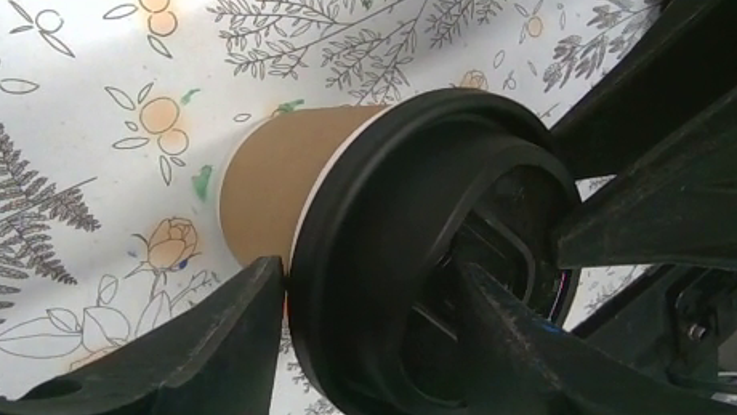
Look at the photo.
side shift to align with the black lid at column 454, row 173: 0.019 meters to the right
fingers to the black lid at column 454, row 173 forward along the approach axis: 0.008 meters
